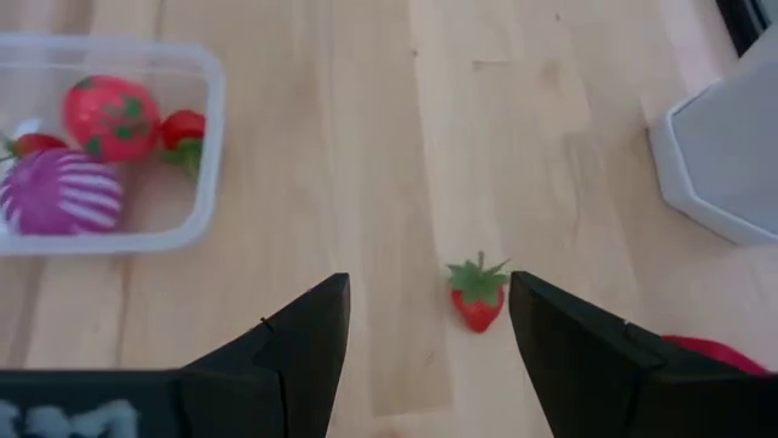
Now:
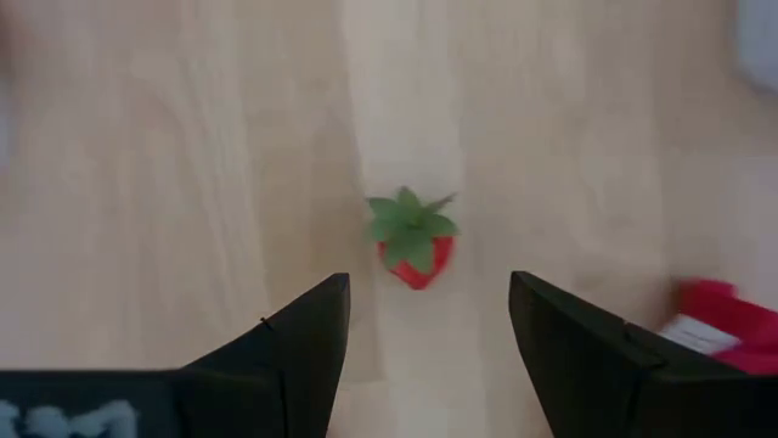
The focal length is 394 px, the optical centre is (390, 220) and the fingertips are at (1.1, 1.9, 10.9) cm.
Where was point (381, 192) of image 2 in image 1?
[454, 262]
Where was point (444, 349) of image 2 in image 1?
[498, 384]
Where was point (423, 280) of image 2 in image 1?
[485, 324]
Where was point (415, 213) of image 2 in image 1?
[480, 273]
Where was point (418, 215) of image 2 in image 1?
[482, 274]
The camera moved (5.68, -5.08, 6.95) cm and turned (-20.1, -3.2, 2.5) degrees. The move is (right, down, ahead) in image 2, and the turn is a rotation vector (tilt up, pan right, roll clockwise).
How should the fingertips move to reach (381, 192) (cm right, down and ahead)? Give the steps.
Same point in image 1: (454, 262)
Lens distortion: small
With the camera's turn undone = (454, 262) rotated by (20.1, 3.2, -2.5) degrees = (478, 118)
Disparity in x = 478 - 381 = 97 px
Pixels from centre = 478 - 390 = 88 px
Depth = (focal length * move right - pixels from centre * move ahead) / disparity = (394 * 5.68 - 88 * 6.95) / 97 = (2237.92 - 611.6) / 97 = 1626.32 / 97 = 16.8 cm
Right of the camera = (x - centre x) * depth / focal length = (381 - 390) * 16.8 / 394 = -0.4 cm
Down from the camera = (y - centre y) * depth / focal length = (192 - 220) * 16.8 / 394 = -1.2 cm
Offset = (right, down, depth) - fingertips = (-0.4, -1.2, 16.8) - (1.1, 1.9, 10.9) = (-1.5, -3.1, 5.9) cm
If I closed now, would that point be between the fingertips? no
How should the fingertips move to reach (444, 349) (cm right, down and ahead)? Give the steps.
Same point in image 1: (498, 384)
Lens distortion: small
With the camera's turn undone = (498, 384) rotated by (20.1, 3.2, -2.5) degrees = (517, 234)
Disparity in y = 234 - 349 = -115 px
Pixels from centre = 234 - 220 = 14 px
Depth = (focal length * move down - pixels from centre * move ahead) / disparity = (394 * (-5.08) - 14 * 6.95) / (-115) = (-2001.52 - 97.3) / (-115) = -2098.82 / (-115) = 18.3 cm
Right of the camera = (x - centre x) * depth / focal length = (444 - 390) * 18.3 / 394 = 2.5 cm
Down from the camera = (y - centre y) * depth / focal length = (349 - 220) * 18.3 / 394 = 6.0 cm
Offset = (right, down, depth) - fingertips = (2.5, 6.0, 18.3) - (1.1, 1.9, 10.9) = (1.4, 4.1, 7.4) cm
If I closed now, would that point be between the fingertips? no
